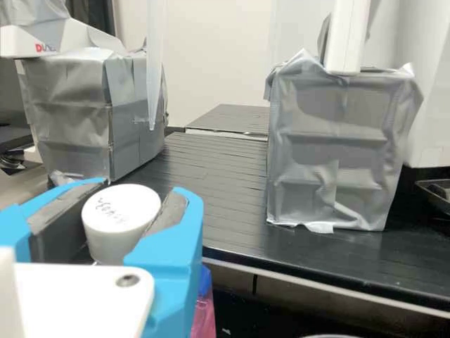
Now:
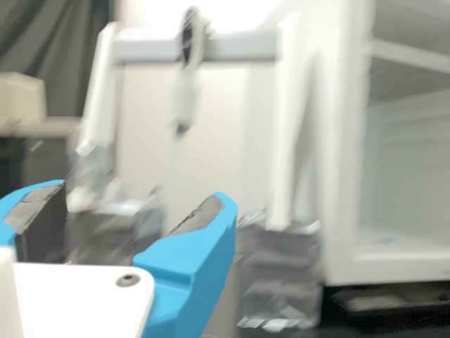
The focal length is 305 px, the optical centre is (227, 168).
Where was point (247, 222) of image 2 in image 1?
[286, 64]
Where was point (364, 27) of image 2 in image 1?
out of view
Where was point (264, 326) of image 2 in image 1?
[307, 223]
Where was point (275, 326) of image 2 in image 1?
[324, 225]
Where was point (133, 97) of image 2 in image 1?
out of view
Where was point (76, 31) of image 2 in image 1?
out of view
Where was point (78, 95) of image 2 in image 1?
out of view
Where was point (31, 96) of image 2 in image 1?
out of view
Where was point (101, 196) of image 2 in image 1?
[57, 38]
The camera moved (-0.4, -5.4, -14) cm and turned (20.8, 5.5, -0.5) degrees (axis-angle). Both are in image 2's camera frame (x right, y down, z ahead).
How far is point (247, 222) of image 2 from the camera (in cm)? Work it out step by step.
Match in image 1: (286, 64)
Lens distortion: small
Without the rotation = (286, 64) rotated by (-20.8, -5.5, 0.5) degrees = (254, 180)
Shift in y = 180 − 222 = -42 px
Pixels from centre = 180 − 168 = 12 px
Depth = (focal length × move down − pixels from centre × move ahead) ÷ shift = (305 × (-5.4) − 12 × (-14)) ÷ (-42) = (-1647 − (-168)) ÷ (-42) = -1479 ÷ (-42) = 35.2 cm
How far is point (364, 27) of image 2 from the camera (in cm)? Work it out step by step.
Match in image 1: out of view, so can't triangulate
Depth ≈ 37.7 cm
